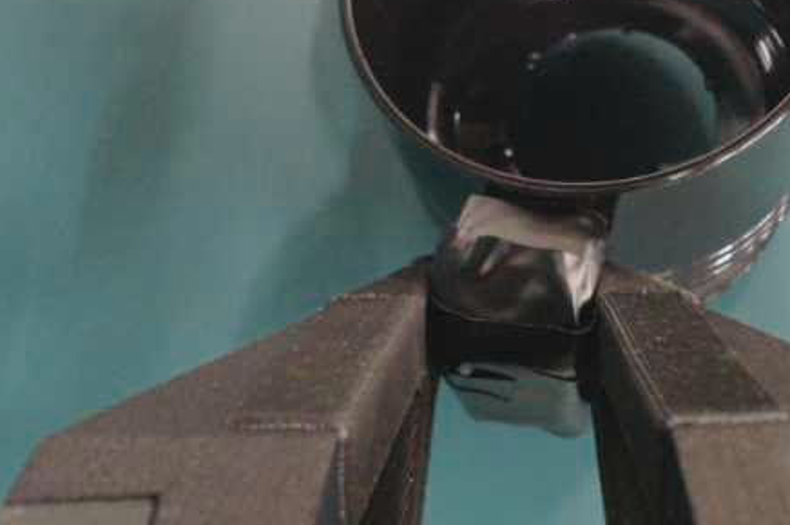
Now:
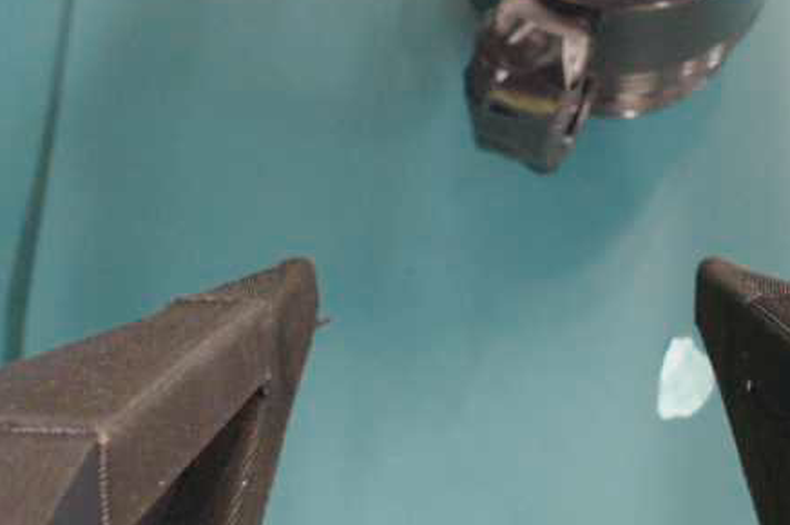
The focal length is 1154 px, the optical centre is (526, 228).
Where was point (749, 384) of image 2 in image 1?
on the gripper
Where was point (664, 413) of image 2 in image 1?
out of view
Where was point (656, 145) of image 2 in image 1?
hidden
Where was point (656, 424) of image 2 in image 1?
out of view
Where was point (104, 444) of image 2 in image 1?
on the gripper
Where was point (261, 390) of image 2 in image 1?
on the gripper
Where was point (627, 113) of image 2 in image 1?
hidden
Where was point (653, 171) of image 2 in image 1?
hidden
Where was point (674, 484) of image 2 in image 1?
out of view
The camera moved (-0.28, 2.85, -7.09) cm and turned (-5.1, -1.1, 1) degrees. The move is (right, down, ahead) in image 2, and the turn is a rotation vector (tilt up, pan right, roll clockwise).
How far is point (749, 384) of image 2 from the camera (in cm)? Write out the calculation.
Same point in image 1: it moves with the camera, so can't triangulate
Depth: about 14.5 cm
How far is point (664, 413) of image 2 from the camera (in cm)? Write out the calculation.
Same point in image 1: out of view, so can't triangulate
Depth: about 25.8 cm
